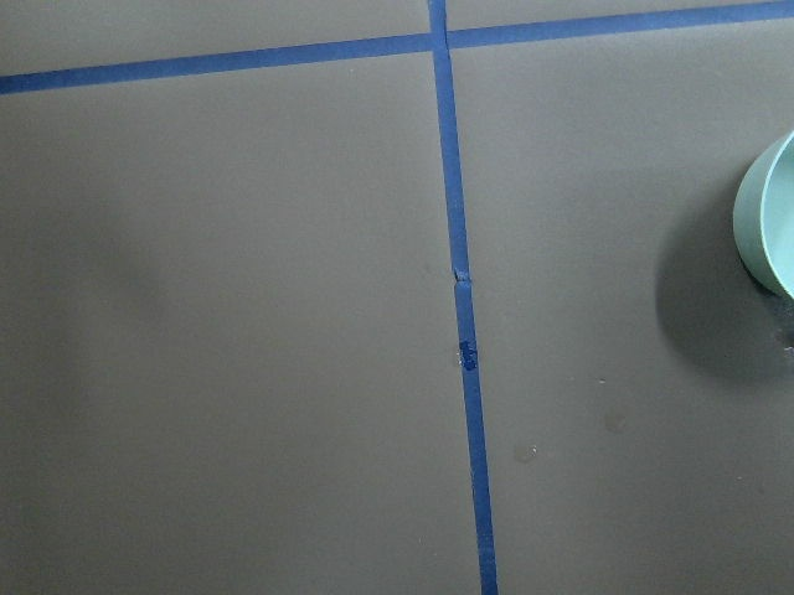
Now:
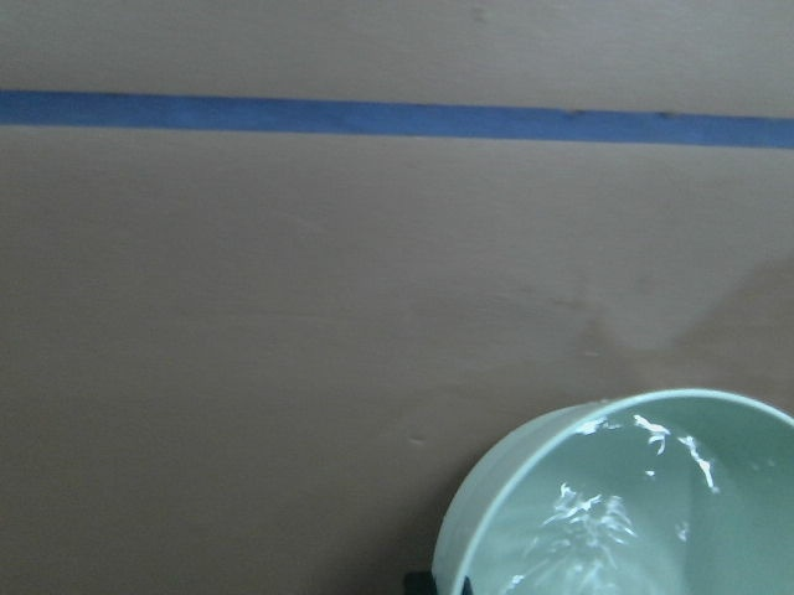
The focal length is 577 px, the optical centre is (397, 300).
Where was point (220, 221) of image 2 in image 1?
[676, 74]
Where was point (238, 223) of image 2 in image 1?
[685, 75]
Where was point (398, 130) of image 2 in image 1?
[761, 18]
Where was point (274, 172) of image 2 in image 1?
[700, 47]
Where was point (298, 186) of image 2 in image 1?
[712, 52]
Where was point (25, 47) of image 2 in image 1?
out of view
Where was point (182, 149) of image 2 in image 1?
[655, 40]
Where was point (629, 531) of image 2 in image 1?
out of view
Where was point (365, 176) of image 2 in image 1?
[745, 44]
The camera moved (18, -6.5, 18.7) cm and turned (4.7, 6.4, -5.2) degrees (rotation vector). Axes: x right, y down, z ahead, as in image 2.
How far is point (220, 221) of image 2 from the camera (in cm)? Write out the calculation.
Match in image 1: (676, 74)
Lens distortion: small
Without the rotation = (676, 74) rotated by (-4.7, -6.4, 5.2) degrees = (610, 157)
Shift in x = 610 - 220 = 390 px
Pixels from centre = 610 - 397 = 213 px
Depth = (focal length * move right - pixels from centre * move ahead) / shift = (577 * 18 - 213 * 18.7) / 390 = (10386 - 3983.1) / 390 = 6402.9 / 390 = 16.4 cm
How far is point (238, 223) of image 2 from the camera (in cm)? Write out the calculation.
Match in image 1: (685, 75)
Lens distortion: small
Without the rotation = (685, 75) rotated by (-4.7, -6.4, 5.2) degrees = (618, 159)
Shift in x = 618 - 238 = 380 px
Pixels from centre = 618 - 397 = 221 px
Depth = (focal length * move right - pixels from centre * move ahead) / shift = (577 * 18 - 221 * 18.7) / 380 = (10386 - 4132.7) / 380 = 6253.3 / 380 = 16.5 cm
